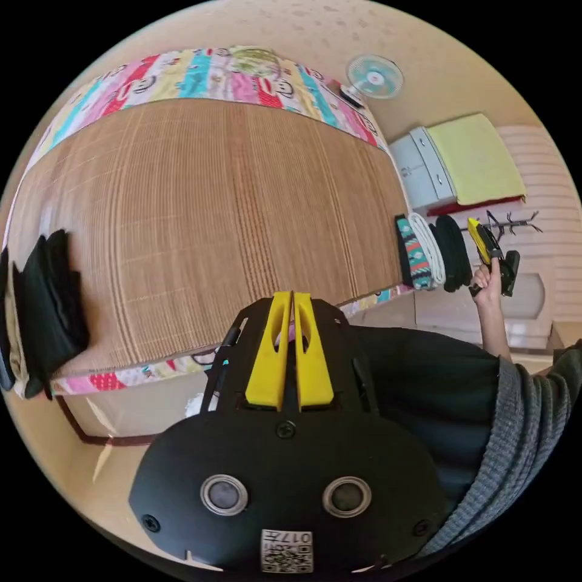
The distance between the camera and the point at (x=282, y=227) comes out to 0.39 meters.
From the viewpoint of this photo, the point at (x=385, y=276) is 0.59 meters away.
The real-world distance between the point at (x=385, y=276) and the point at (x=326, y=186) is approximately 0.38 meters.
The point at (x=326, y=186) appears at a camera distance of 0.46 meters.
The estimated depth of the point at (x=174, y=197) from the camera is 0.27 meters.
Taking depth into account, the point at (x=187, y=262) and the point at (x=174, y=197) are 0.15 meters apart.
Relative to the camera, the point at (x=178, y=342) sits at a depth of 0.28 meters.
